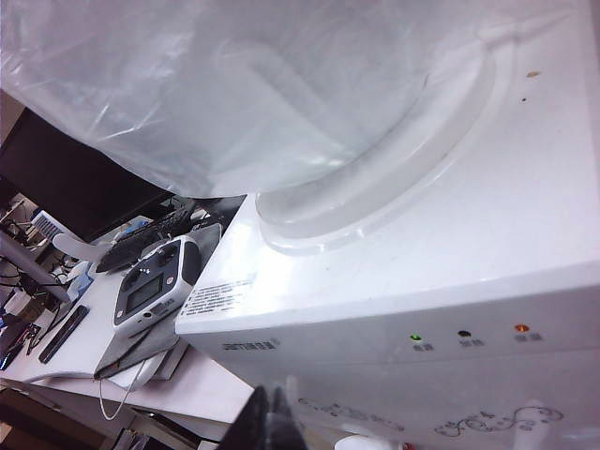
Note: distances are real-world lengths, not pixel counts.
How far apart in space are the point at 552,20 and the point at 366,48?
0.15m

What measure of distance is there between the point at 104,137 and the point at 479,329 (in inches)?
7.47

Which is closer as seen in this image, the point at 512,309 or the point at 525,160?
the point at 512,309

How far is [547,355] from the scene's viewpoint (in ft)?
0.58

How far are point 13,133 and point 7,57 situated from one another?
102.5cm

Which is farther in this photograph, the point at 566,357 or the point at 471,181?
the point at 471,181

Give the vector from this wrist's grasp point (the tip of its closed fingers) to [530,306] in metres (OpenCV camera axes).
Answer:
(0.093, -0.006, 0.065)

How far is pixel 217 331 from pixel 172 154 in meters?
0.14

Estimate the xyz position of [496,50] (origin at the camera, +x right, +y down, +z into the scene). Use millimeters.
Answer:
(124, -112, 277)

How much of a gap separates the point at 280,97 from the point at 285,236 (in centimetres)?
12.4

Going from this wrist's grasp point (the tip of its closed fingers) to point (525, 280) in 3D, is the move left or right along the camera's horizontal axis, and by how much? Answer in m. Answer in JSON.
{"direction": "right", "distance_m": 0.091}

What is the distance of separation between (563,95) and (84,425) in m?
2.66

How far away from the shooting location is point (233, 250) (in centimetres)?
34.8

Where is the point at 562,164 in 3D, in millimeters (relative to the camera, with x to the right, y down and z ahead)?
(108, -25, 180)

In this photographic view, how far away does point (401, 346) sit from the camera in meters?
0.21

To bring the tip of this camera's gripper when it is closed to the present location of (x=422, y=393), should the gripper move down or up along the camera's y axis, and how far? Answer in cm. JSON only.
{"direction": "down", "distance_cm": 5.9}

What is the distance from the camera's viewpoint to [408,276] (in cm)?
19.9

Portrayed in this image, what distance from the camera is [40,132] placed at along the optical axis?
973mm

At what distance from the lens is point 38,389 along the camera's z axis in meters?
1.24

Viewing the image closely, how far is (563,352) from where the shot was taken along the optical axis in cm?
17.2

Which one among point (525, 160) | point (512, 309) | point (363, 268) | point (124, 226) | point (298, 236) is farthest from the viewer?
point (124, 226)

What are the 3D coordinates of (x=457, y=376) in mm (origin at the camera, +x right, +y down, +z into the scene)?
(76, 77, 215)

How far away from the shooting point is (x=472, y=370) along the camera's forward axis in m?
0.21

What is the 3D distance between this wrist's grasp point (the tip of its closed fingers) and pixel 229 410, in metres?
0.52

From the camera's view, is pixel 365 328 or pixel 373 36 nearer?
pixel 373 36

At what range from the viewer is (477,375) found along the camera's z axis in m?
0.21

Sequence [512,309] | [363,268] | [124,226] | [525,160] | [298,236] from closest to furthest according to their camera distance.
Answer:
[512,309] < [525,160] < [363,268] < [298,236] < [124,226]
